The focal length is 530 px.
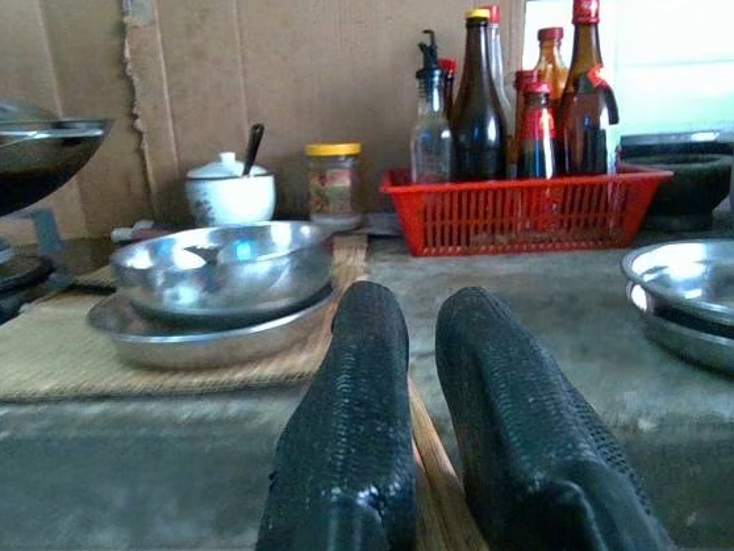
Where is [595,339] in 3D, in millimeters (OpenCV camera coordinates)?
(153, 43, 356)

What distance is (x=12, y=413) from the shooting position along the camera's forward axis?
297mm

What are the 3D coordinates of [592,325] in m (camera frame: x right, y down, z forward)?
(0.161, 0.036, 0.378)

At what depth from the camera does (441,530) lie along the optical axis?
0.070 meters

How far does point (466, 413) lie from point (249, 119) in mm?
761

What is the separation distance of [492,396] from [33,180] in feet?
1.874

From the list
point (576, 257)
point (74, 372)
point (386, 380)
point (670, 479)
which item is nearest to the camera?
point (386, 380)

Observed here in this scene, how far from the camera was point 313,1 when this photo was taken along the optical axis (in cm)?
72.6

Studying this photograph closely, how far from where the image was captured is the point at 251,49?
2.447ft

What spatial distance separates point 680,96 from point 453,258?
468 mm

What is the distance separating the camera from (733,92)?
2.492 ft

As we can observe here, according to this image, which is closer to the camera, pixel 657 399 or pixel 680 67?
pixel 657 399

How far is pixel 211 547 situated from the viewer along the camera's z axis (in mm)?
293

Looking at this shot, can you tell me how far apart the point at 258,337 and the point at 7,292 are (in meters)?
0.374

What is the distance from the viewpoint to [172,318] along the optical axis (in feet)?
1.046

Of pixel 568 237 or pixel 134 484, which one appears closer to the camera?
pixel 134 484

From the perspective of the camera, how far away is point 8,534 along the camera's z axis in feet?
0.979

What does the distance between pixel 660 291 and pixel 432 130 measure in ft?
1.115

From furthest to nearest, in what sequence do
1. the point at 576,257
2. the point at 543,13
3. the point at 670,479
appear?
the point at 543,13 → the point at 576,257 → the point at 670,479

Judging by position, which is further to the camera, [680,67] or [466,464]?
[680,67]

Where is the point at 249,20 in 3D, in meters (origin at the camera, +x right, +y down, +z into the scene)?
(-0.165, -0.357, 0.736)

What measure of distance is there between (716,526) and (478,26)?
51.5cm

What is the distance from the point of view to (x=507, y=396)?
0.065 m
